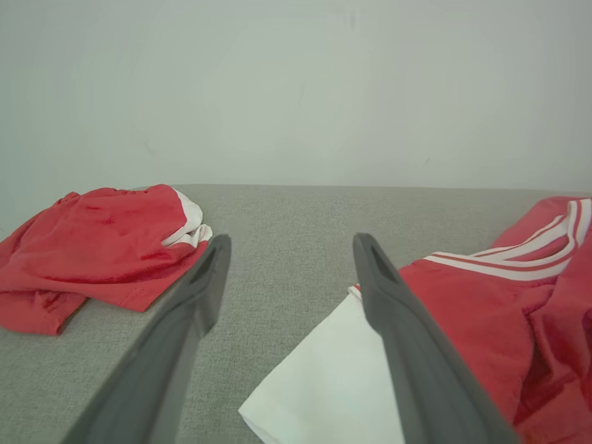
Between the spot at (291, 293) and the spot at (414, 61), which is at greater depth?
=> It's the spot at (414, 61).
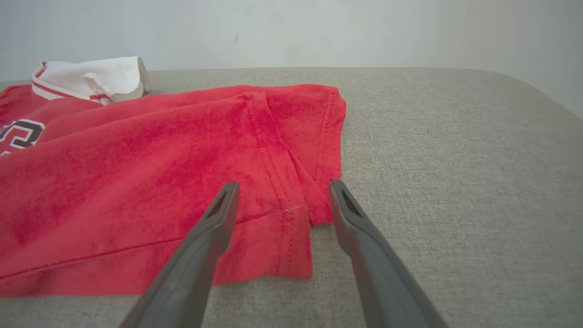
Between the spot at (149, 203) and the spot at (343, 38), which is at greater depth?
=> It's the spot at (343, 38).
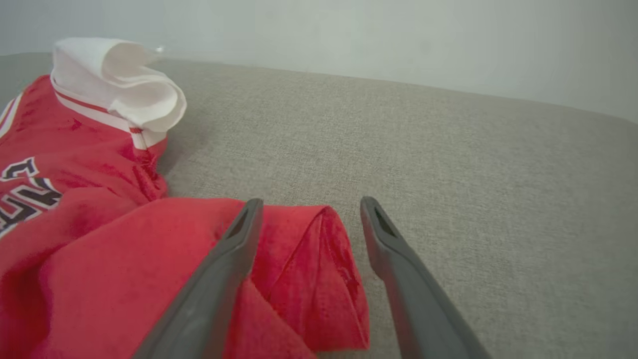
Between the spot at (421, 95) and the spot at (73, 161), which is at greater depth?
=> It's the spot at (421, 95).
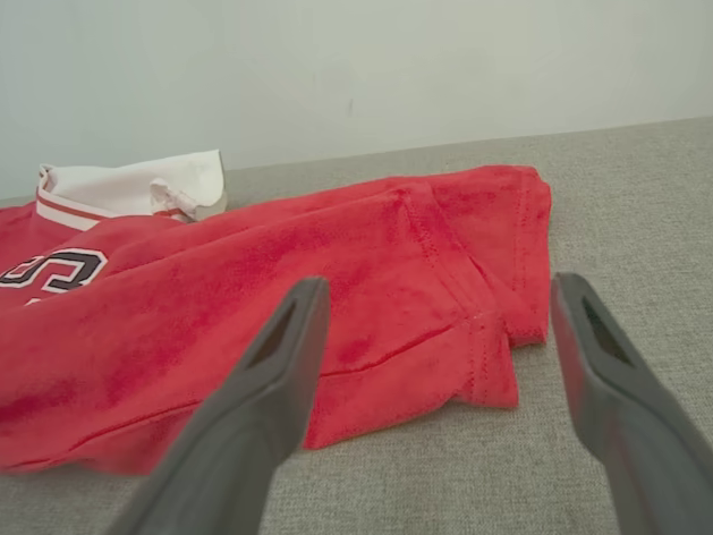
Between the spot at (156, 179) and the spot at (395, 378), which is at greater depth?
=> It's the spot at (156, 179).
